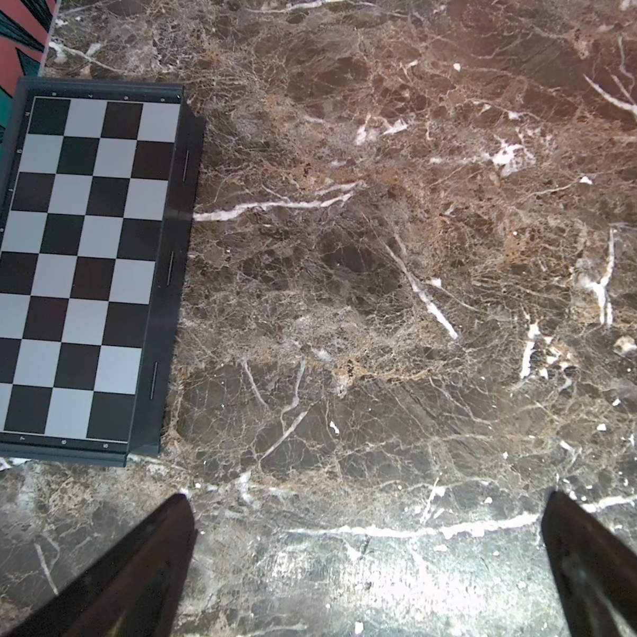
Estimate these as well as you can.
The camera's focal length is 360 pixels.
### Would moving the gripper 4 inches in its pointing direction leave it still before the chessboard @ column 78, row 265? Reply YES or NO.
YES.

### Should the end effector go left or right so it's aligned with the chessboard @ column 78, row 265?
Left.

